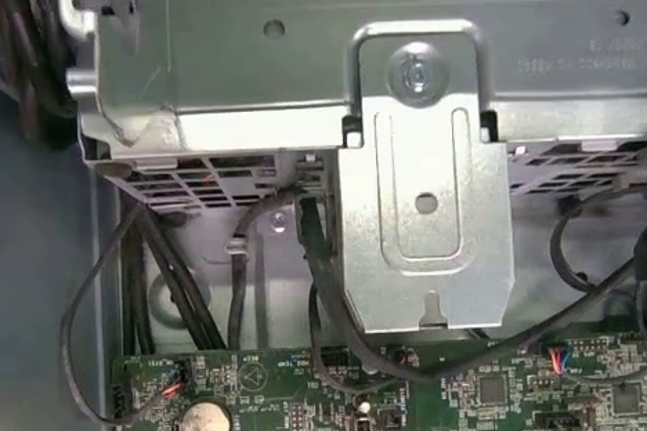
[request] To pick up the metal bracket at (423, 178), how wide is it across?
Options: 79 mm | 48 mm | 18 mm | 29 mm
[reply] 48 mm
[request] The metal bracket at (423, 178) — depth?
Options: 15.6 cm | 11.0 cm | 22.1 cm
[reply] 15.6 cm
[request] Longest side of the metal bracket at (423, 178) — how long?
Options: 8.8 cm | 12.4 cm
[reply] 8.8 cm
